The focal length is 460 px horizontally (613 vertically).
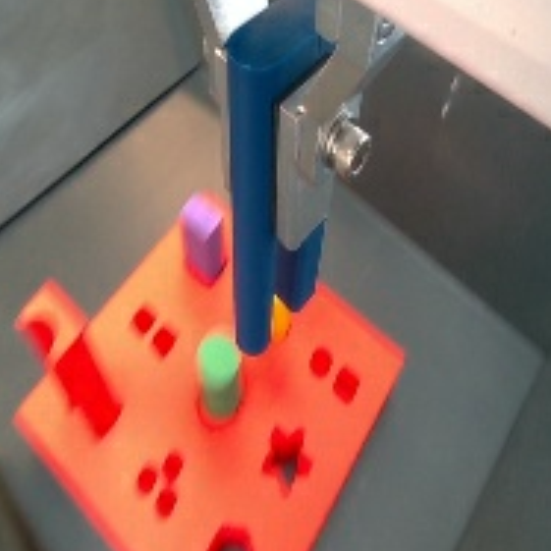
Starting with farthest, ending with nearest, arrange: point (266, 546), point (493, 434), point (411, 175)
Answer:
point (411, 175) → point (493, 434) → point (266, 546)

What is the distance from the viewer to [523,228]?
1.415 ft

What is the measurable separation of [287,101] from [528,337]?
438mm

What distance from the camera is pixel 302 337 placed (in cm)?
40.2

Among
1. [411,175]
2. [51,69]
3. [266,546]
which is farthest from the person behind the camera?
[51,69]

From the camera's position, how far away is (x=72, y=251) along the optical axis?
0.486 meters

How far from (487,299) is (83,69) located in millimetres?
493

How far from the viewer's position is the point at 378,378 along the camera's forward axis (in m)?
0.390

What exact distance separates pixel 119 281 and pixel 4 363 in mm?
123

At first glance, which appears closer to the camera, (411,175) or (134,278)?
(134,278)

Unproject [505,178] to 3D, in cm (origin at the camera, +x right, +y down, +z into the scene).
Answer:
(20.8, -6.6, 42.5)

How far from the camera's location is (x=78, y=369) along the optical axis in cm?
29.4

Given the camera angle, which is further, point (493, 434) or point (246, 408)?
point (493, 434)

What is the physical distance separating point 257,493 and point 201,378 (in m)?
0.078

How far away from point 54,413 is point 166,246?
0.149 m

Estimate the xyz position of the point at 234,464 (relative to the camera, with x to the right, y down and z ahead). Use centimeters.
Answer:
(-3.2, 10.9, 35.0)

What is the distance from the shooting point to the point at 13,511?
0.354 meters

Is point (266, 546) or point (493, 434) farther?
point (493, 434)

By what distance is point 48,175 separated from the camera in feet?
1.699

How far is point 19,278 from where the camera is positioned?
469 millimetres

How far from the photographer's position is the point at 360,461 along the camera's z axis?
16.08 inches

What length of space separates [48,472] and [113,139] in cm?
31.0

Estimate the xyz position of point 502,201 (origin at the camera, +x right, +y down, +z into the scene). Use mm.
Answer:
(210, -51, 435)
